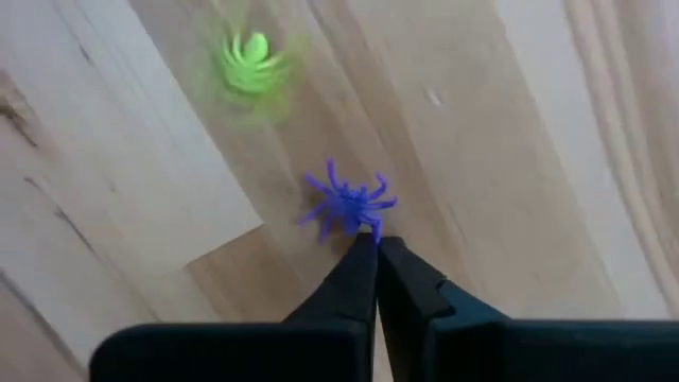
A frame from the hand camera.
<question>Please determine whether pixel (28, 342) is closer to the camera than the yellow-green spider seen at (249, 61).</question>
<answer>Nope</answer>
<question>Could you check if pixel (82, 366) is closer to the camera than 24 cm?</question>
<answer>Yep</answer>
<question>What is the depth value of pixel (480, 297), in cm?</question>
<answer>The depth is 11.1 cm.</answer>
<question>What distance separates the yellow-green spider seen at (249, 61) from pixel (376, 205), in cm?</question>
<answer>Approximately 5.5 cm.</answer>
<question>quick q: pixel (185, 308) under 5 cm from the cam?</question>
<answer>Nope</answer>
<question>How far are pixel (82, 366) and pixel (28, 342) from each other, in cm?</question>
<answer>About 2.1 cm, straight-line.</answer>
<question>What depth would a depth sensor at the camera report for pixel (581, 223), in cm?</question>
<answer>Roughly 10.3 cm.</answer>
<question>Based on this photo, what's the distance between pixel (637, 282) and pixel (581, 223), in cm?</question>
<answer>I'd say 2.8 cm.</answer>
